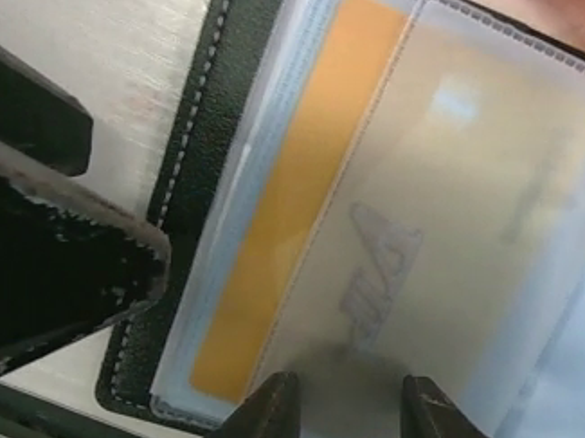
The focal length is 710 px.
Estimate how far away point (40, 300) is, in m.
0.089
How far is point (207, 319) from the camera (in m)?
0.146
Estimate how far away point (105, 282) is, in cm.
9.5
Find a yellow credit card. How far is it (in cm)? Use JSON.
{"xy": [364, 29], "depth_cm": 13.2}
